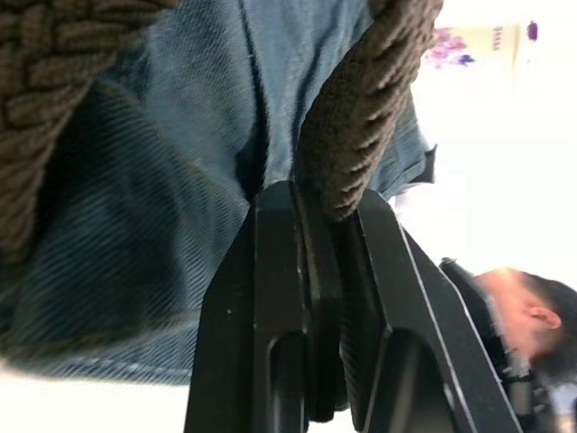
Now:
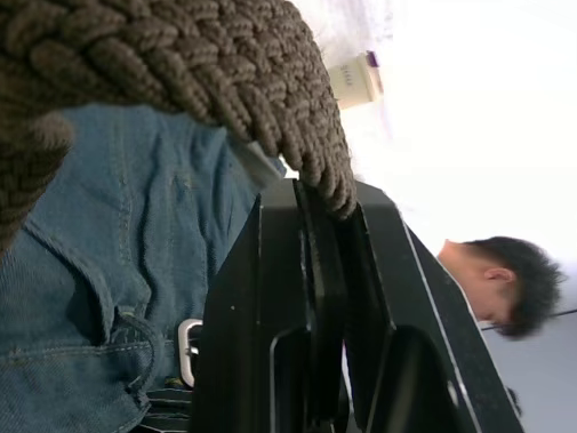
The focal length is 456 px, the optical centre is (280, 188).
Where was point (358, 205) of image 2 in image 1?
on the gripper
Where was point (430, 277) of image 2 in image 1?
on the gripper
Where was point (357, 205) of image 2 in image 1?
on the gripper
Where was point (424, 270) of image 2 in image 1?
on the gripper
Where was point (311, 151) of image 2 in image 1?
moved
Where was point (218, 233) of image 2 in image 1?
hidden
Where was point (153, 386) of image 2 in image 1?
hidden
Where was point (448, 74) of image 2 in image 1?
out of view
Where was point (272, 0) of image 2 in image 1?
out of view
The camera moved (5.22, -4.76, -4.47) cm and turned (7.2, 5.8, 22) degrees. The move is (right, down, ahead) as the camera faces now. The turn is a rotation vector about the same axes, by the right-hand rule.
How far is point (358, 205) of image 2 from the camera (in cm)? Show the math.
Match in image 1: it moves with the camera, so can't triangulate
Estimated depth ~ 7.5 cm
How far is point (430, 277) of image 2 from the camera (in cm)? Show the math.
Match in image 1: it moves with the camera, so can't triangulate
Estimated depth ~ 6.5 cm
